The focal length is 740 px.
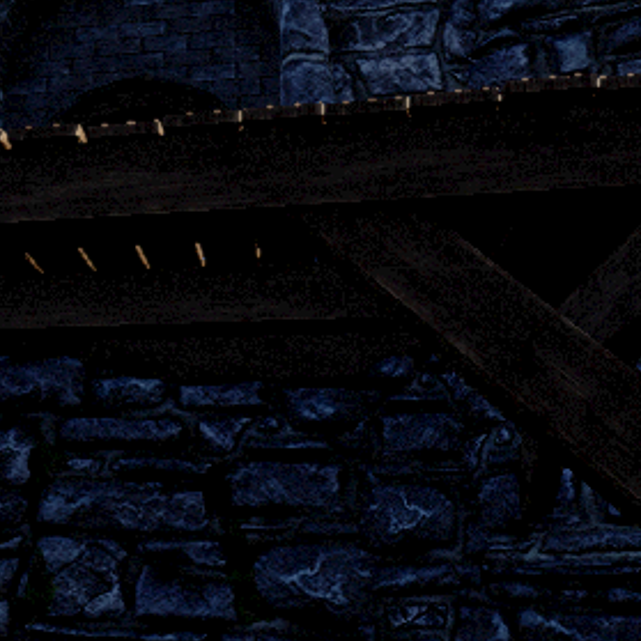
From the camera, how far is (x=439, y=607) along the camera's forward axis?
15.1 feet

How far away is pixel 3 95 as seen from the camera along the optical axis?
714 cm

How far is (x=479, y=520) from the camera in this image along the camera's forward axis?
16.0 feet

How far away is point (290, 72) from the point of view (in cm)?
615

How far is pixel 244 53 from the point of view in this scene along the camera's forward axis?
746 centimetres

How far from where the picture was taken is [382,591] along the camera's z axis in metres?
4.66

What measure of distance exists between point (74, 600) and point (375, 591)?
1.93 metres

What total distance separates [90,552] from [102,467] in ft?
1.94

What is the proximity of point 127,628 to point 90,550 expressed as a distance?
56cm

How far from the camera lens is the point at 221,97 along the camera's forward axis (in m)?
7.14

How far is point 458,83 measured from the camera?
20.8 ft

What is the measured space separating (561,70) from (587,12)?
497 millimetres

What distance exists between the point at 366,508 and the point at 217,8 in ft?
17.4

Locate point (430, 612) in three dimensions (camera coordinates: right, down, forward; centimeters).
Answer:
(64, 180, 461)

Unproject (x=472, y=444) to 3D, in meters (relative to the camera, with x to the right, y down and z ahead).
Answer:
(0.92, 0.83, 5.04)

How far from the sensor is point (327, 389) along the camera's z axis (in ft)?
17.4

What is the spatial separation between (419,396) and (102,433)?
2.19 m

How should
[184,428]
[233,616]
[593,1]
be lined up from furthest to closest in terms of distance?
1. [593,1]
2. [184,428]
3. [233,616]

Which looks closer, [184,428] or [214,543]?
[214,543]

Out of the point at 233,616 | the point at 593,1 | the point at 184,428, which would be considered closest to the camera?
the point at 233,616

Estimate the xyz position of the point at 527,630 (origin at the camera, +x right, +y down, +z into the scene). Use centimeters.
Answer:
(115, 182, 451)

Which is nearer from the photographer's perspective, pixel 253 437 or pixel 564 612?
pixel 564 612
